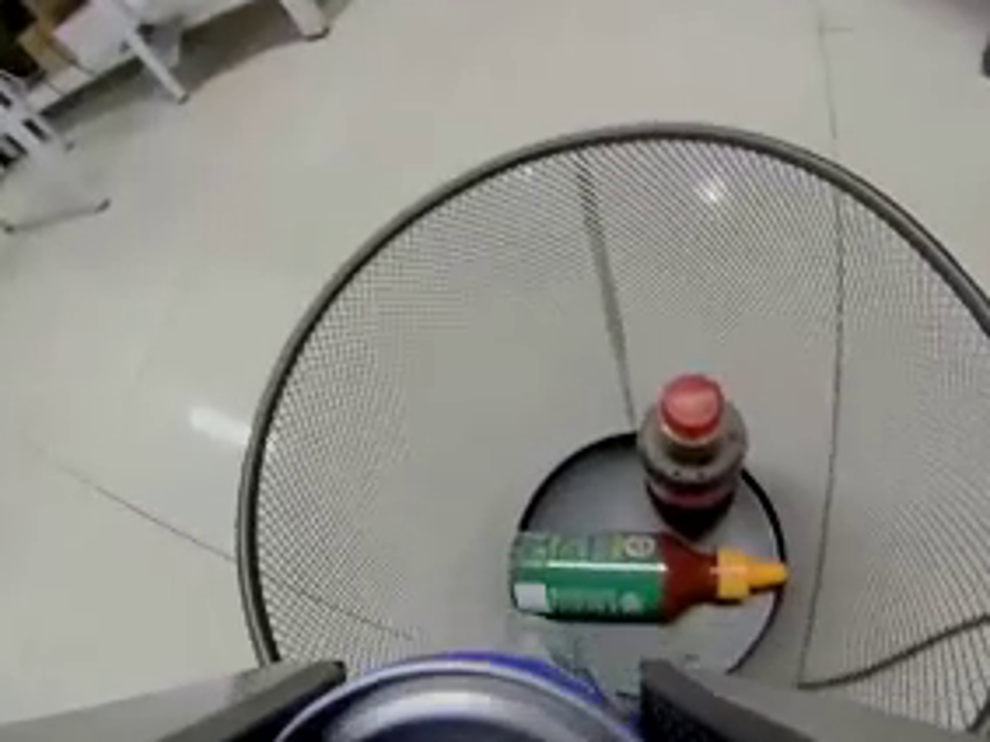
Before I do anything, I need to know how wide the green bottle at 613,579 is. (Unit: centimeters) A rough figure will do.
The real width of the green bottle at 613,579 is roughly 6 cm.
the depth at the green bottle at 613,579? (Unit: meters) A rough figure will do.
The green bottle at 613,579 lies at roughly 0.32 m from the camera.
